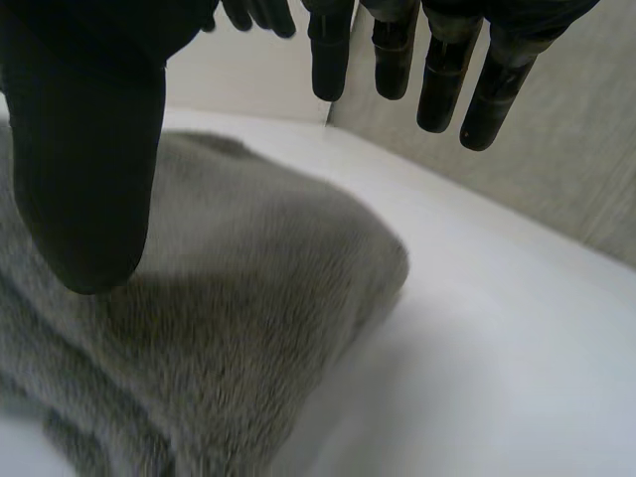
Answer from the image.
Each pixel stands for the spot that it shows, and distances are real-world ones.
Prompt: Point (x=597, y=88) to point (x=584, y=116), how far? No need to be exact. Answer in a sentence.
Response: They're about 4 cm apart.

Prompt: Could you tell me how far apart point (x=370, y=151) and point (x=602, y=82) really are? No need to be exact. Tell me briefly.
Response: About 36 cm, straight-line.

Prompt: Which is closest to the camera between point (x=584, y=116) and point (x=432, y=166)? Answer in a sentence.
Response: That's point (x=584, y=116).

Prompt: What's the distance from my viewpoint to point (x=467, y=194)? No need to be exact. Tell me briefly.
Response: Approximately 66 cm.

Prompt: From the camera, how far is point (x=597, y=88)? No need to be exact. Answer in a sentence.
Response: The camera is 52 cm from point (x=597, y=88).

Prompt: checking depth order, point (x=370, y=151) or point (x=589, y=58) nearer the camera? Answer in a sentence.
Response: Pretty sure it's point (x=589, y=58).

